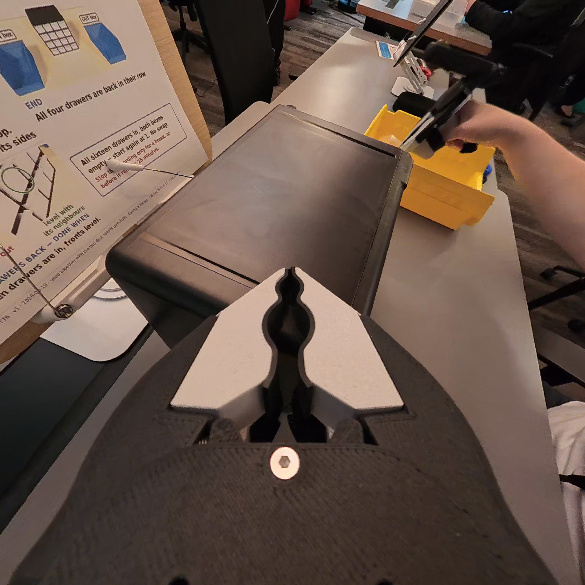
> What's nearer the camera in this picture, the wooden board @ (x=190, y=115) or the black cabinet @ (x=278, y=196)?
The black cabinet.
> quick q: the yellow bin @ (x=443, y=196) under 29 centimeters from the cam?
No.
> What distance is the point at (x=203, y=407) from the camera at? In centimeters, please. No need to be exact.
6 centimeters.
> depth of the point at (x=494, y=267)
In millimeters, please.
519 millimeters.
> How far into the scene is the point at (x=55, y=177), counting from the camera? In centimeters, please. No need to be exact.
19 centimeters.
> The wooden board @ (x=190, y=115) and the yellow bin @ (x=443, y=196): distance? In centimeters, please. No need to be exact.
48 centimeters.
